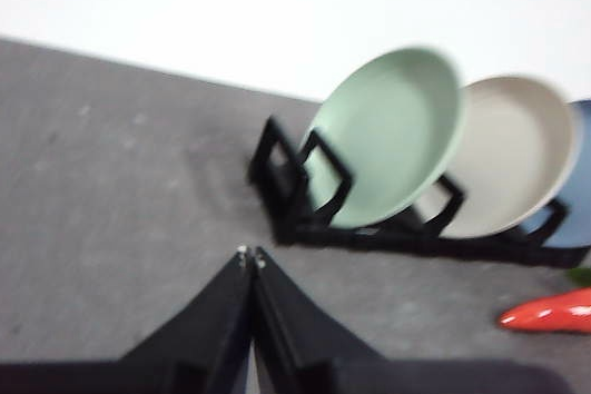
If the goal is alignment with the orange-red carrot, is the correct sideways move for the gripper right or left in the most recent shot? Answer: Right.
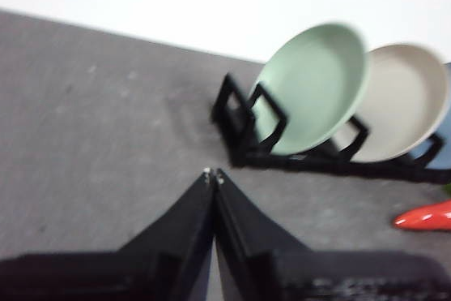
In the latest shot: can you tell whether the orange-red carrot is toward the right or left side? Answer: Right.
